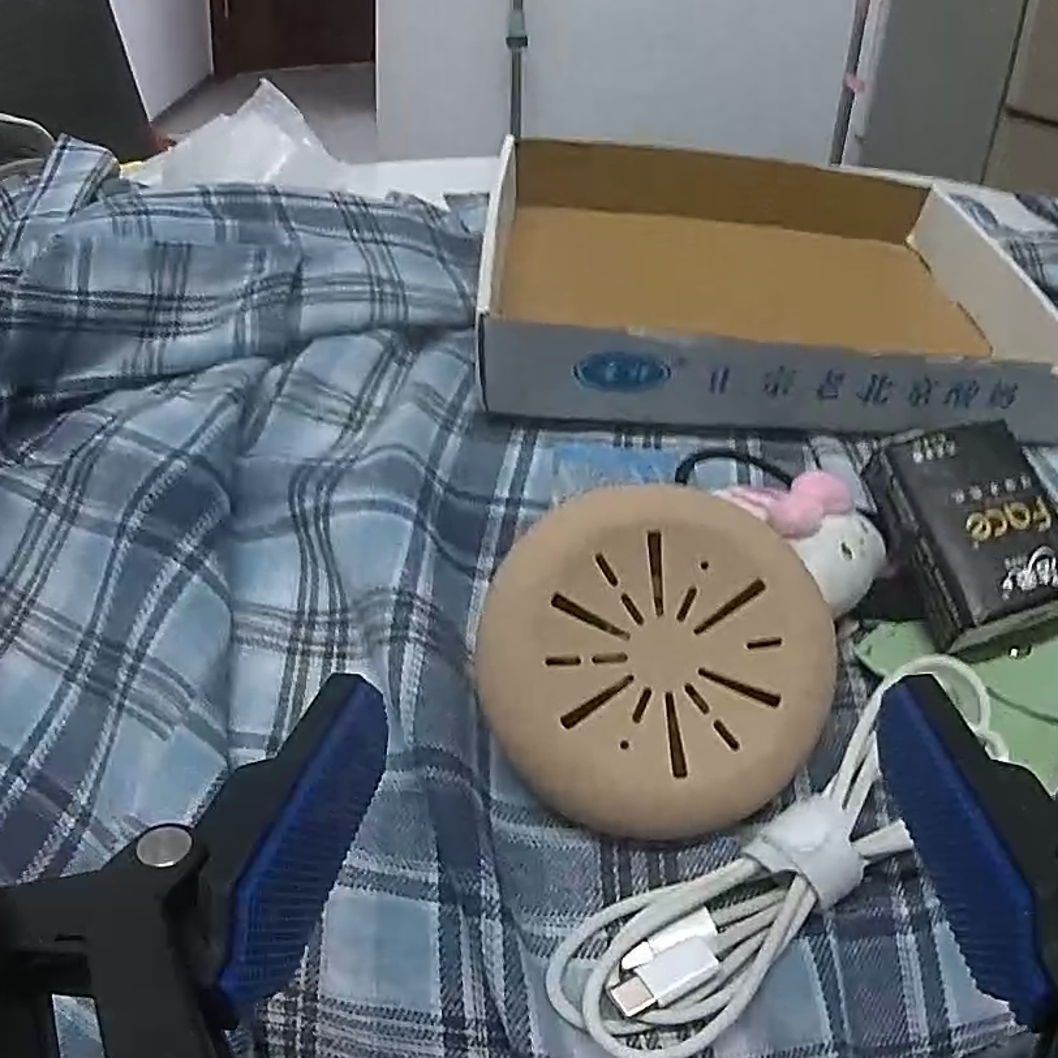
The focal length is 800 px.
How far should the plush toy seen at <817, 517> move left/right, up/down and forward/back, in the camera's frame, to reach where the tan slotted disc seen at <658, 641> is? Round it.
0.04 meters to the left / 0.03 meters down / 0.03 meters back
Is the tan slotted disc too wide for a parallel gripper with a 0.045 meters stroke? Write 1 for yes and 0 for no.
1
